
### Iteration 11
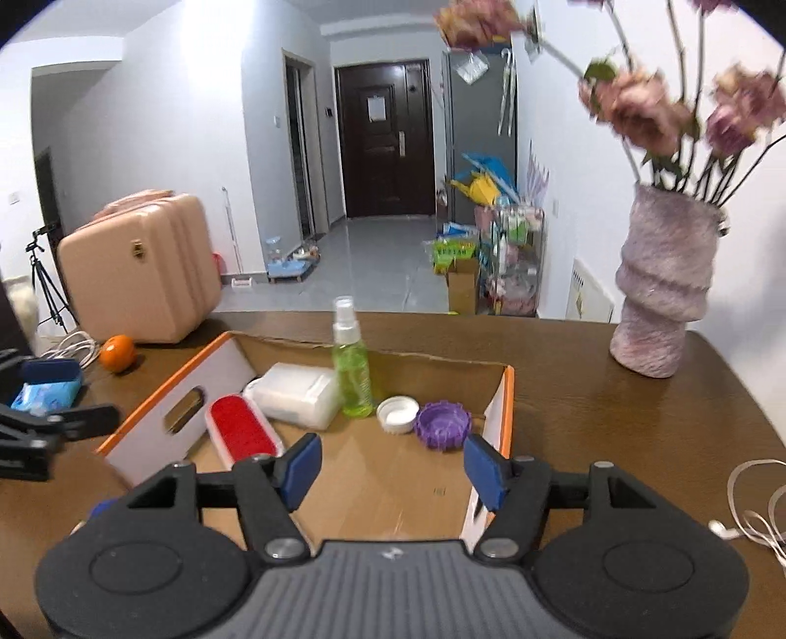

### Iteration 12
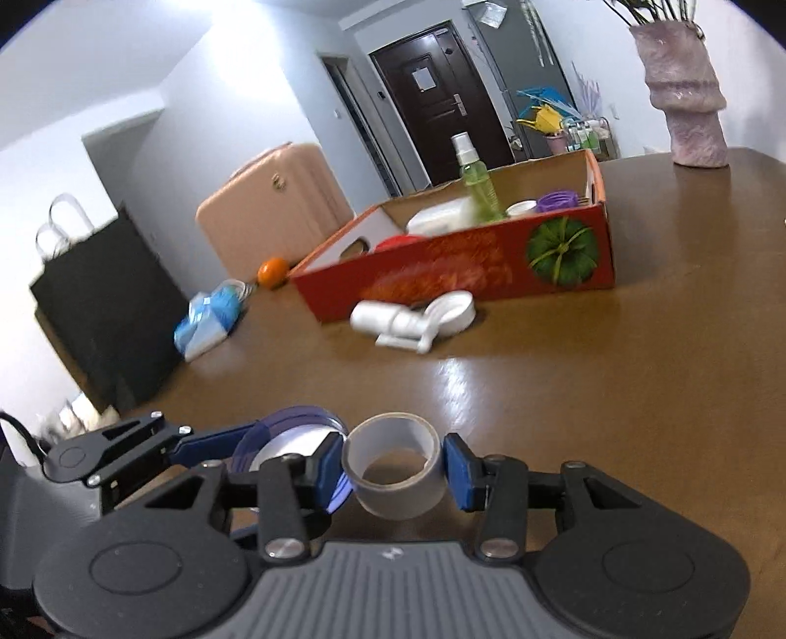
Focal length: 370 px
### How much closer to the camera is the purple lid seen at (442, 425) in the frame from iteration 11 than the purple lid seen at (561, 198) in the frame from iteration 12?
5.1cm

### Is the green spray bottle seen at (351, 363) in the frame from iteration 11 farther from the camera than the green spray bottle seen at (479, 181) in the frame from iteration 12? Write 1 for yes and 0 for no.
0

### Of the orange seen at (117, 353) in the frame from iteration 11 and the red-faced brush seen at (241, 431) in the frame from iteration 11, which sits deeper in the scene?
The orange

